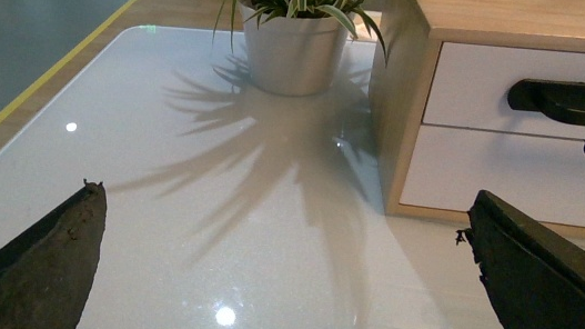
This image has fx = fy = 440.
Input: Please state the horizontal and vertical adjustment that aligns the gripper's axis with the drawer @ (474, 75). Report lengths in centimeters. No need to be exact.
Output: 18cm right; 9cm down
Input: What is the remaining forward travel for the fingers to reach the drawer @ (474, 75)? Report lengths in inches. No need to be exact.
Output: approx. 10in
